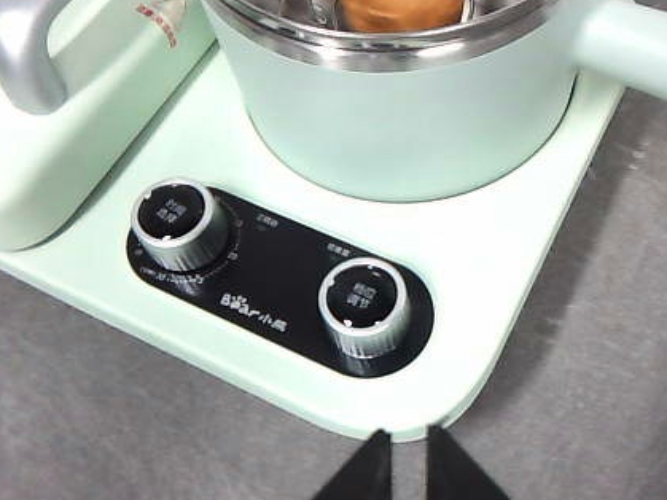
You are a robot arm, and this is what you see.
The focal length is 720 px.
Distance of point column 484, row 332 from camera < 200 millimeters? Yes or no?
no
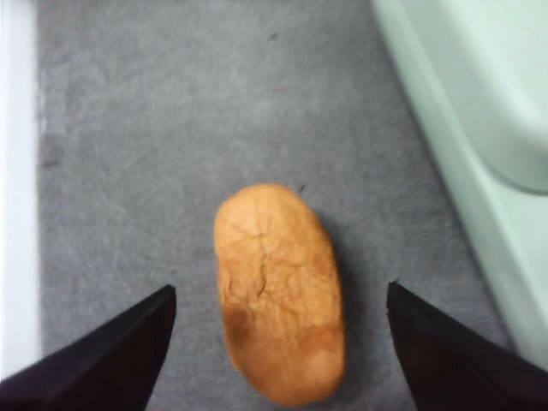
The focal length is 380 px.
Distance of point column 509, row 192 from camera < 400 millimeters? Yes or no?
yes
